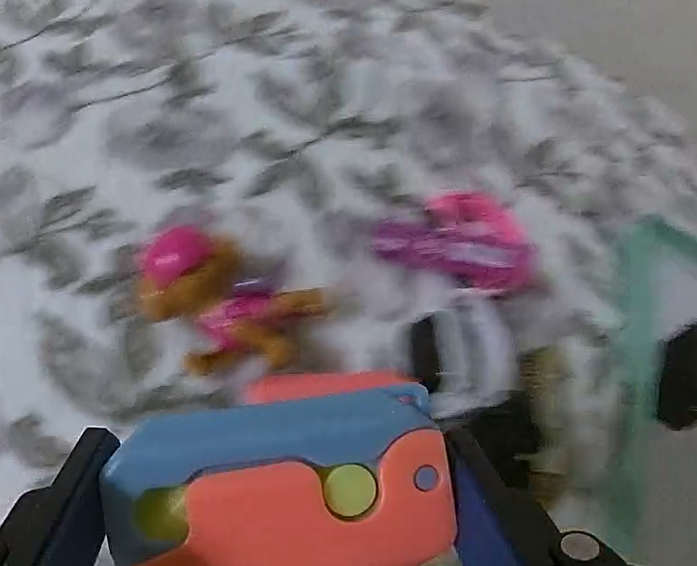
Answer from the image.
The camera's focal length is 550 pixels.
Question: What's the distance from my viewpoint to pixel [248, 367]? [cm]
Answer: 24.0 cm

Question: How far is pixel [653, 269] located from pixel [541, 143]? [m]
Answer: 0.115 m

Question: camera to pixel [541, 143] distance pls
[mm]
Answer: 360 mm

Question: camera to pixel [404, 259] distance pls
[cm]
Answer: 27.8 cm

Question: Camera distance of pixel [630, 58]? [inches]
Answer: 17.3 in

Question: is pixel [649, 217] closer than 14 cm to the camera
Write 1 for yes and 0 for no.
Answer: 0

